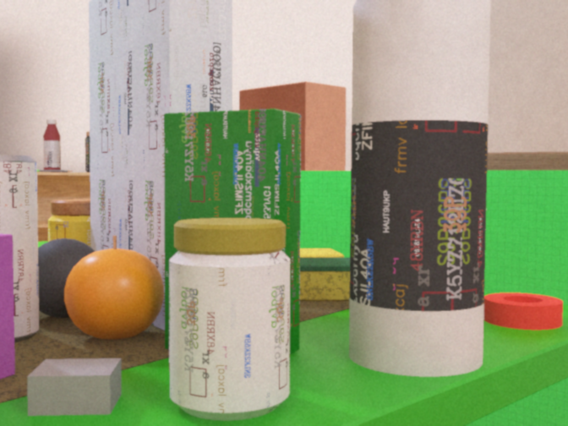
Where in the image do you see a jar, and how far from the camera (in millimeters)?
[229, 317], 327 millimeters

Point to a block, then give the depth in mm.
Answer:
(74, 387), 341 mm

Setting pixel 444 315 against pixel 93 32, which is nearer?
pixel 444 315

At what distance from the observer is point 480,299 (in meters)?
0.43

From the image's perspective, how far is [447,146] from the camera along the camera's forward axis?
15.91 inches

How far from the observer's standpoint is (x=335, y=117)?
293.8cm

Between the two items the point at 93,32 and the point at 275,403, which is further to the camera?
the point at 93,32

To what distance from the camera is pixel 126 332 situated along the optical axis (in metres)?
0.48

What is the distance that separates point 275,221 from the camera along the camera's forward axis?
1.179ft

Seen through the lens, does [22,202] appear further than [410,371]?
Yes

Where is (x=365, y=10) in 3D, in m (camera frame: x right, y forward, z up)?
(0.051, 0.421, 0.126)

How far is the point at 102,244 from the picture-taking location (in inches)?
24.88

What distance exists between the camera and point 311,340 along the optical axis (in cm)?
50.1

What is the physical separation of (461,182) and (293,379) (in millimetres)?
156

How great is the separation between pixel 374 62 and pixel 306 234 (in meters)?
0.84

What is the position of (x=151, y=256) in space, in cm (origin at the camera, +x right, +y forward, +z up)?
(-10.5, 54.0, -3.5)

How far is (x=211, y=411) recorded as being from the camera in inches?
12.98

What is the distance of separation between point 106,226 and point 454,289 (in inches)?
13.43

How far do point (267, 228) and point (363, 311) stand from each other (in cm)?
12.4
